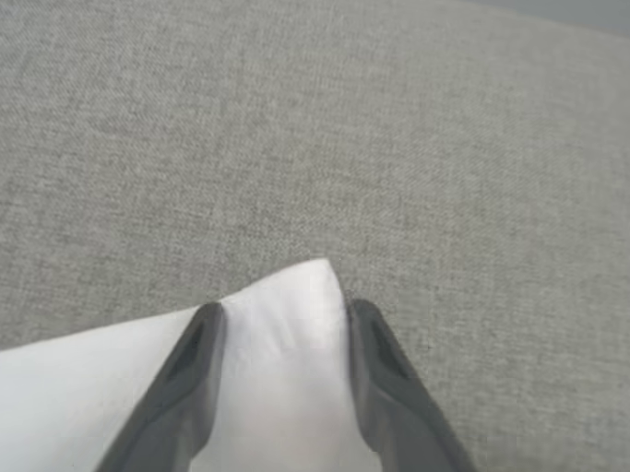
Q: In this picture, how far from the camera is the spot at (170, 123)?
A: 12.8cm
Q: When you look at this photo, can you tell me which of the two, the spot at (61, 312) or the spot at (528, 310), is positioned farther away from the camera that took it?
A: the spot at (528, 310)
Q: Judging by depth only, is the spot at (49, 201) nearer to the viewer than the spot at (582, 214)?
A: yep
Q: Give me the depth of the spot at (136, 128).
A: 12.6cm
Q: At what distance from the camera does the spot at (170, 137) appear?
A: 12.7cm
